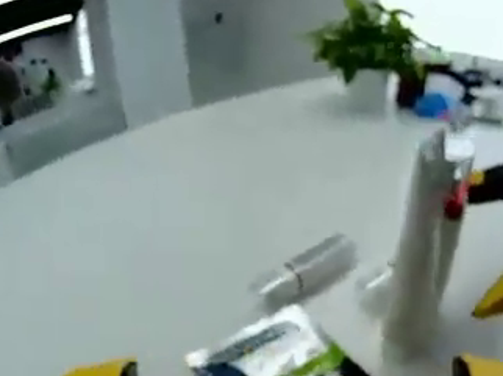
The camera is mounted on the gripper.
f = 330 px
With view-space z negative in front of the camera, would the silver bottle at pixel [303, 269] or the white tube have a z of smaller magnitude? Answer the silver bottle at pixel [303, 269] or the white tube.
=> the white tube
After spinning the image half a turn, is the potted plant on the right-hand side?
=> no
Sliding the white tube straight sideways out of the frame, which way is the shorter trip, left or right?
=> right
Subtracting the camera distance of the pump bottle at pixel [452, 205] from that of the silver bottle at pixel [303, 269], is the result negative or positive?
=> positive
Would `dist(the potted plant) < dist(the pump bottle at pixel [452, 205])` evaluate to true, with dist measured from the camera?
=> no
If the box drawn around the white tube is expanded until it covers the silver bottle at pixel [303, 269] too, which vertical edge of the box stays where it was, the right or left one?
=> right
